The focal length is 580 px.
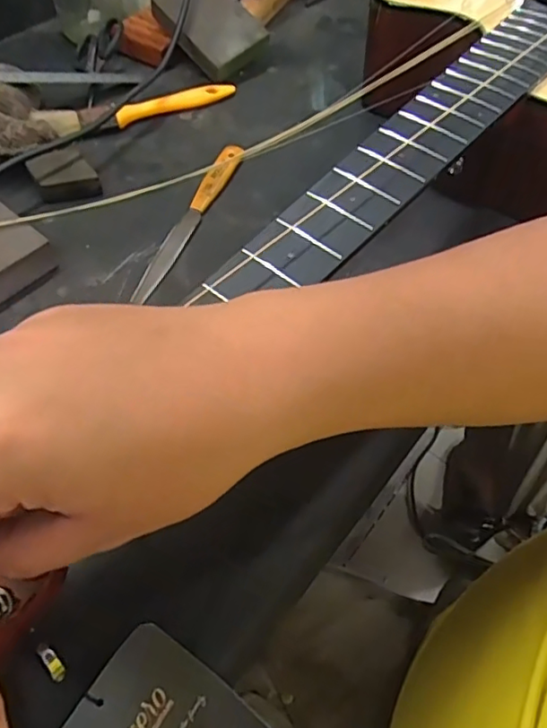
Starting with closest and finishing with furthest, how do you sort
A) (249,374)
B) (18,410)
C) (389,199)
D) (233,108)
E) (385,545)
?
1. (18,410)
2. (249,374)
3. (389,199)
4. (233,108)
5. (385,545)

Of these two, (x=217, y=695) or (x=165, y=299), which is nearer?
(x=217, y=695)

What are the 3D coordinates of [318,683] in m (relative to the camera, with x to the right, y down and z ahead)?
(0.032, 0.229, 0.435)

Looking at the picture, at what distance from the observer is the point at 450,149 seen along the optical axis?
342 millimetres

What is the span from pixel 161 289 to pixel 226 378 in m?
0.223

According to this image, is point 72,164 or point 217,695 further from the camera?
point 72,164

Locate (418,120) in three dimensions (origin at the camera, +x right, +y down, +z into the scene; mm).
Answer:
(92, -155, 355)

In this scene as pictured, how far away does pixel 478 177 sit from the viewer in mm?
428

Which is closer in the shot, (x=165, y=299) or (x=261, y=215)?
(x=165, y=299)

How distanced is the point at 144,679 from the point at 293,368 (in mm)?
164

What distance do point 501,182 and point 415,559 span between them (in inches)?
31.38

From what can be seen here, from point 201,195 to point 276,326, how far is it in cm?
28.1

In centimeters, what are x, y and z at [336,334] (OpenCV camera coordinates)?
(2.4, -1.2, 21.9)

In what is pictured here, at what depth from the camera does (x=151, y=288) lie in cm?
41.0

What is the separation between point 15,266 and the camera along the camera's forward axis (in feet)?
1.295

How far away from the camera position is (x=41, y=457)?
173 millimetres

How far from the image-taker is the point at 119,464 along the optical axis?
0.183 m

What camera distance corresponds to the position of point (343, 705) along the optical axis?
1.396 ft

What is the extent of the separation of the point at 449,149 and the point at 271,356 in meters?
0.211

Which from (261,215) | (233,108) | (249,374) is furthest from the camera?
(233,108)

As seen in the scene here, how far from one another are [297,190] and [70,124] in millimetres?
218

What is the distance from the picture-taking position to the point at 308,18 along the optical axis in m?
0.632

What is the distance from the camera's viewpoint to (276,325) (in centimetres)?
21.9
